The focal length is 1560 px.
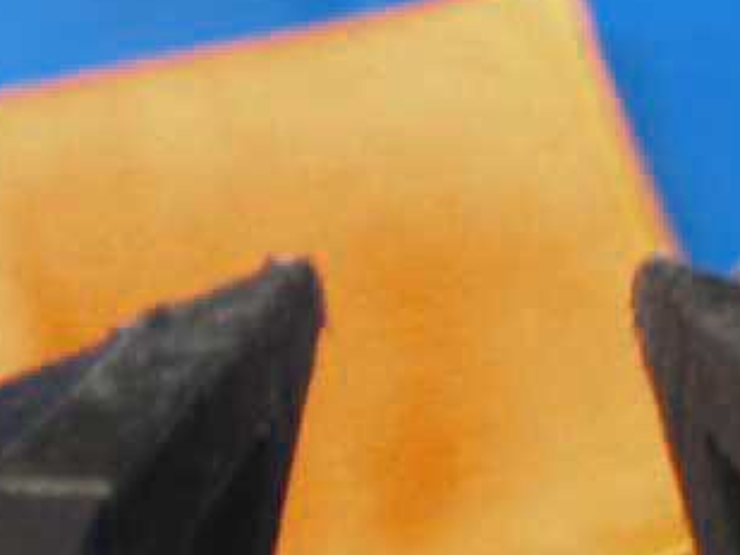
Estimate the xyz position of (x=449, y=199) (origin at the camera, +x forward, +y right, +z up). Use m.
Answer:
(0.364, 0.019, 0.018)

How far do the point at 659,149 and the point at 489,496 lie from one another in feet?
0.336

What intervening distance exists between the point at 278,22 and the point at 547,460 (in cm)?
13.2

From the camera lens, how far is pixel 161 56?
38.4 cm

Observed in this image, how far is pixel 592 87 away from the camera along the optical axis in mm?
379

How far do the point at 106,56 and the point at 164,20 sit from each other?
0.017 m

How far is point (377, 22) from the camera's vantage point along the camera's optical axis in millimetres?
385

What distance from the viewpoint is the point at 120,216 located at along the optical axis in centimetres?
35.0

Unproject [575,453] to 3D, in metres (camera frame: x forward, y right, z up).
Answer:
(0.338, 0.045, -0.038)

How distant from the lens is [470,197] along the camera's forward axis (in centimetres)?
36.4

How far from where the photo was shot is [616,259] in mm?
359

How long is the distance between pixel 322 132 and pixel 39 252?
0.237ft

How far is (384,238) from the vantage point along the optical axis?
0.358 meters

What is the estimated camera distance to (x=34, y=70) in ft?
1.250

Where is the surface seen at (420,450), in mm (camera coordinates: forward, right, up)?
(337, 11, -37)

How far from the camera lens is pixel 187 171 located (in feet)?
1.179
